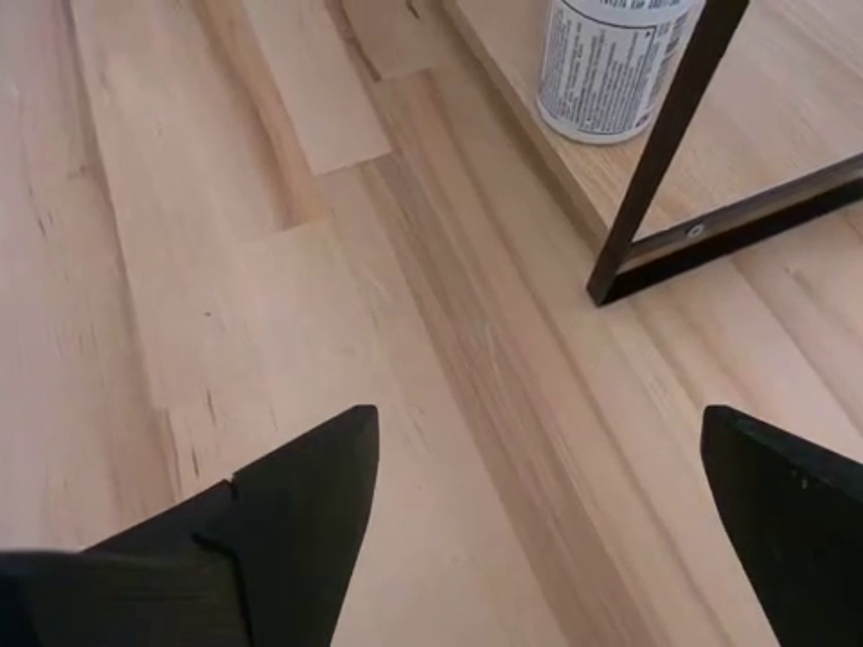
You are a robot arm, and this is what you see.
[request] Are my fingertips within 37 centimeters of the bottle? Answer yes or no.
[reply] Yes.
